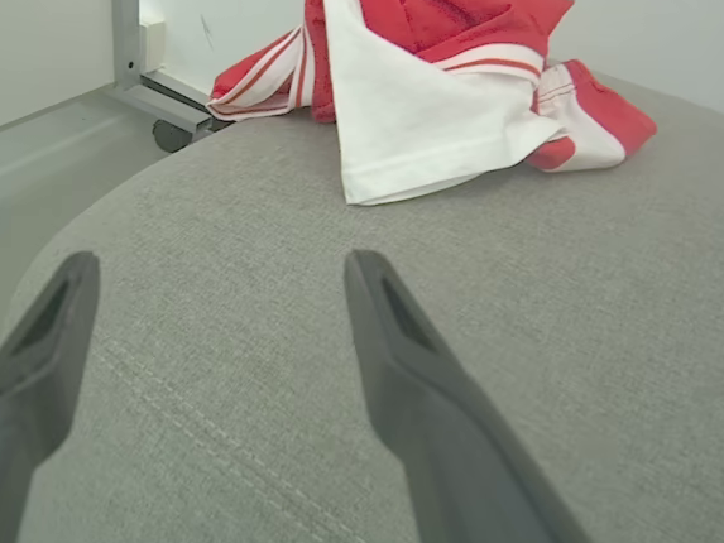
1. I want to know how far the spot at pixel (259, 409) is from the camera.
241 mm.
2. Please report how much more distance separates the camera from the spot at pixel (71, 131) than from the spot at pixel (440, 72).
616 mm.
3. how far behind the spot at pixel (399, 0), depth-wise, is the spot at pixel (598, 105)?
52 mm.
4. How far would I have to move to get from the spot at pixel (399, 0) to the spot at pixel (133, 445) in a straight line?
269 mm.
5. Give the depth of the spot at pixel (324, 539) relative to the camera.
219 mm.
6. Measure how far the spot at pixel (598, 105) and the spot at pixel (71, 131) are from each other.
831 mm.
